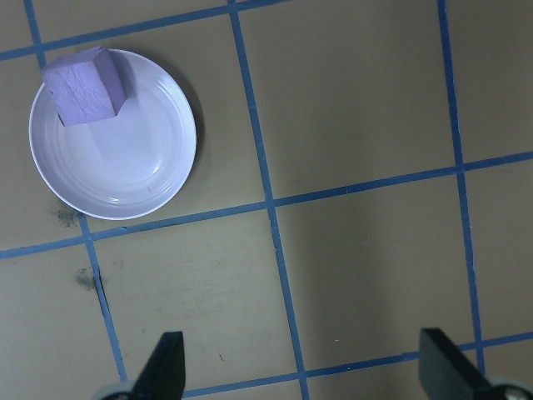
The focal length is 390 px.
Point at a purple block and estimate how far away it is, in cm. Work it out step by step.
Position in the image: (82, 83)
Endpoints: (73, 54), (95, 120)
Size in pixels = sqrt((95 - 73)**2 + (120 - 54)**2) = 70 px
Physical size ~ 7.3 cm
Distance from the camera = focal length * physical size / size in pixels = 390 * 7.3 / 70 = 40.7 cm
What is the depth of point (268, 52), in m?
0.463
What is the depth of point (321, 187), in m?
0.486
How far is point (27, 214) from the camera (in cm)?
49.5
